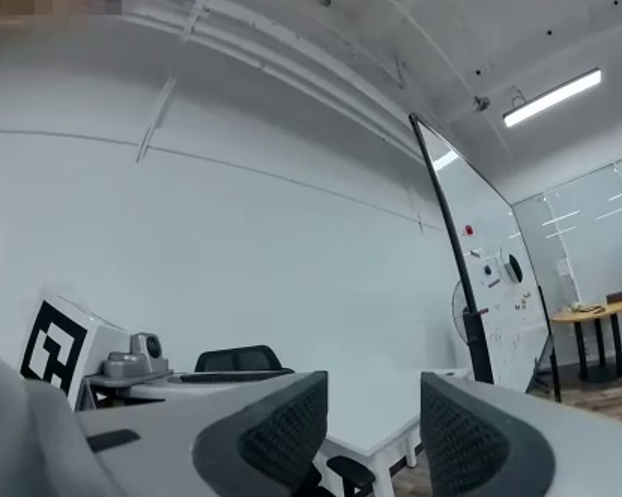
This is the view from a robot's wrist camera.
Q: distance from camera to the point at (579, 281) (m)? Reply in plain English.
A: That's 1.58 m.
Q: Taking depth into account, what's the distance between the point at (579, 281) and the point at (208, 206) (m)? Reply in plain English.
A: Best guess: 3.98 m.
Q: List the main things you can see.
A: I can see a whiteboard, a white desk, black chairs, a fan, a box with a black-and-white marker, a round wooden table, a ceiling light and the gripper's two fingers.
Q: Estimate how far the whiteboard seen at (496, 278) lies from the point at (322, 186) in the physical scene. Report lengths in m. Reply in plain English.
A: approx 1.48 m
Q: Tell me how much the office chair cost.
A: I can't tell what the chair cost from a photo.
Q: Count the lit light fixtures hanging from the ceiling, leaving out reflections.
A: Just one.
Q: Give me the depth of the whiteboard seen at (496, 278). Report lengths in m. Reply in plain English.
A: Somewhere near 0.52 m.
